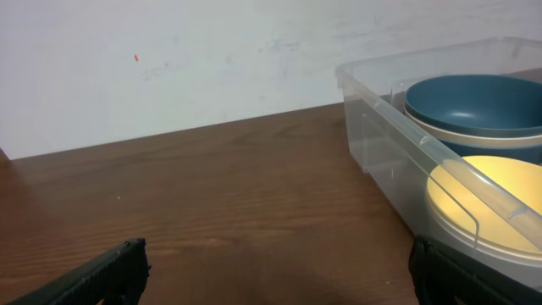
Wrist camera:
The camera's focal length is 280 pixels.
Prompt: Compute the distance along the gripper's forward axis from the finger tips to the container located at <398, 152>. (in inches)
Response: approximately 6.6 in

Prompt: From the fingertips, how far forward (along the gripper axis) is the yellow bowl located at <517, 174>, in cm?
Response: approximately 15.3 cm

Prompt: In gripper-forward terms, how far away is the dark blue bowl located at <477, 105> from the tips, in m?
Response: approximately 0.313 m

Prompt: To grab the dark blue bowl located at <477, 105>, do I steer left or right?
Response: right

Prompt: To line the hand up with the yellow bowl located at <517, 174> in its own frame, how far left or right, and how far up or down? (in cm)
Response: right 23.2 cm / down 5.9 cm

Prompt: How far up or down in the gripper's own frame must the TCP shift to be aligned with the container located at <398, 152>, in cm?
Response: down 4.5 cm

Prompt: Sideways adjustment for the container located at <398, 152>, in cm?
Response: right 12.2 cm

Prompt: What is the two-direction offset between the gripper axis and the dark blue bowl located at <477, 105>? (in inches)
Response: right 11.6 in / down 1.5 in

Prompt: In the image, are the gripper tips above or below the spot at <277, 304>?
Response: above

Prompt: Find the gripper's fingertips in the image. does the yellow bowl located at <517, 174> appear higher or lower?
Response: higher

